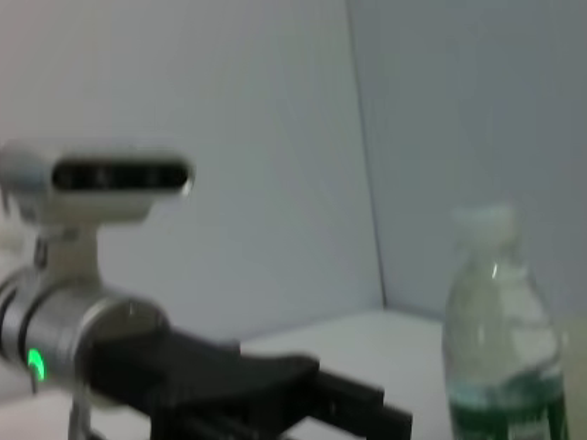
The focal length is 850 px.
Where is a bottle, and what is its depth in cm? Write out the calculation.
Position in the image: (509, 395)
Edge pixels: (444, 362), (562, 351)
Apparent span = sqrt((562 - 444)^2 + (362 - 351)^2) = 119 px
Real span ≈ 6.0 cm
Distance = focal length * real span / apparent span = 850 * 6.0 / 119 = 42.9 cm
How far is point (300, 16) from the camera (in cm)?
99.5
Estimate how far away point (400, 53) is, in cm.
94.1
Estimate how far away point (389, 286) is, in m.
1.03
